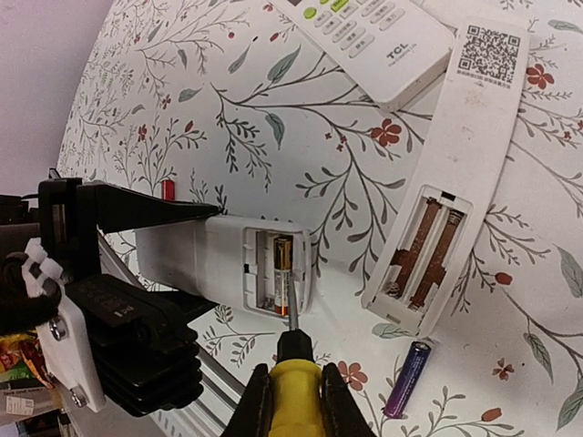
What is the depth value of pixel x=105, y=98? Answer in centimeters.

36.1 centimeters

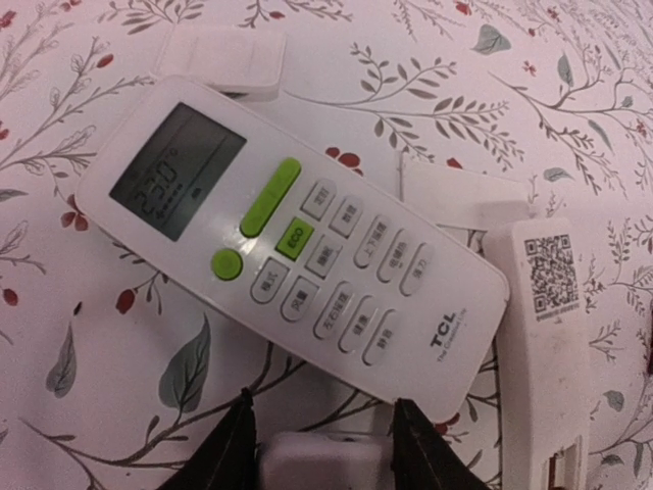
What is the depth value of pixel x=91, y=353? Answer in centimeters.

9.2 centimeters

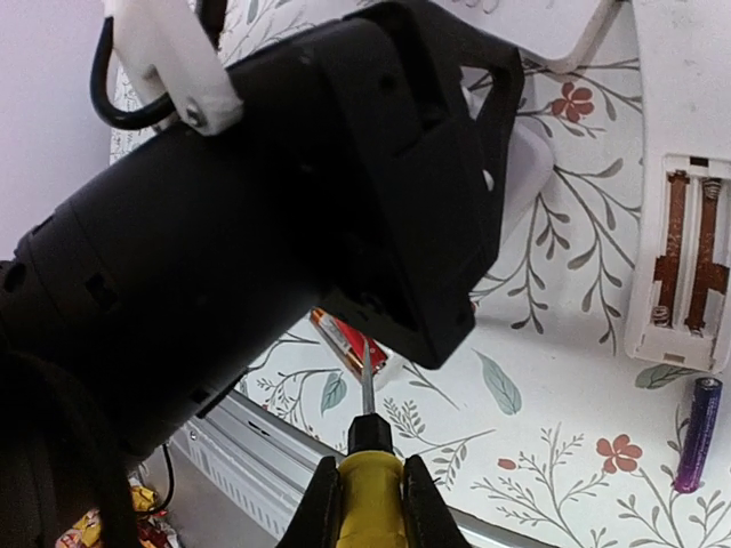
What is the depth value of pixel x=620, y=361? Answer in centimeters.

11.6 centimeters

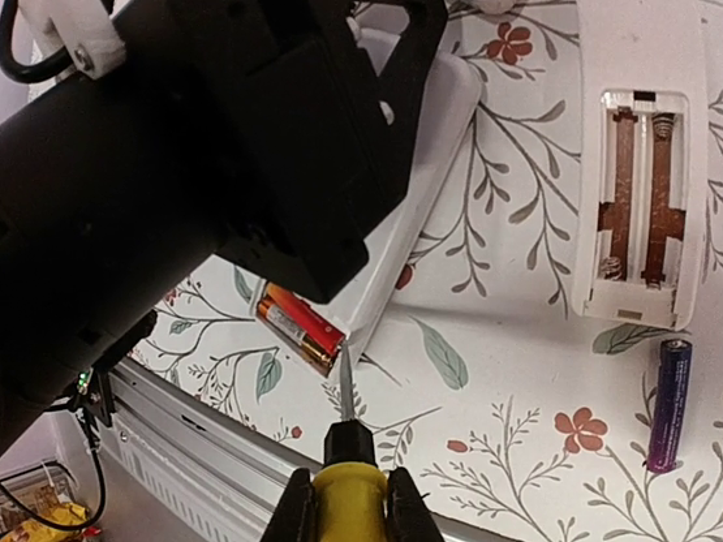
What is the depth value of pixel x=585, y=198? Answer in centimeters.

10.7 centimeters

